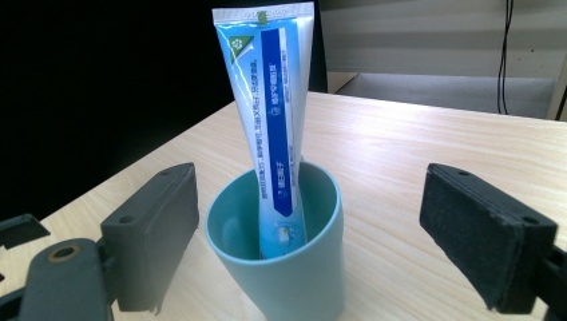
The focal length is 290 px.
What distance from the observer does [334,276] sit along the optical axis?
182 mm

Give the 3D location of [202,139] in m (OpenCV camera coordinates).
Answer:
(-0.140, -0.035, 0.505)

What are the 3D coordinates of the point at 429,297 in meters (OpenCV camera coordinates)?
(0.105, 0.099, 0.207)

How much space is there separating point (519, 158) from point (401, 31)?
46.98 inches

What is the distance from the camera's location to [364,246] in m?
0.25

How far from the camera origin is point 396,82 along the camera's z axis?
1.77m

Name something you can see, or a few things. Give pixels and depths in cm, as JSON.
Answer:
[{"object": "mug", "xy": [281, 268], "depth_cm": 15.0}]

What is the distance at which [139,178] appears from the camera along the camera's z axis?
0.45 m

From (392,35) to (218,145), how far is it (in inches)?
46.63

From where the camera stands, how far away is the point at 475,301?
0.20 m

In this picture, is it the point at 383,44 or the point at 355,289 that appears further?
the point at 383,44

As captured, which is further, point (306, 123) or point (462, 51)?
point (462, 51)

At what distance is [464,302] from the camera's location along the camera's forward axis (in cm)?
19.8

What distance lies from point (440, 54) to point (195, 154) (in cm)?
121.4

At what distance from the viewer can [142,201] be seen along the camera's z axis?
0.238 ft

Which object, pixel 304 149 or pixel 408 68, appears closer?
pixel 304 149

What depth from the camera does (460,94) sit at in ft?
4.84

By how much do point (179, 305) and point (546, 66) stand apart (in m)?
1.40
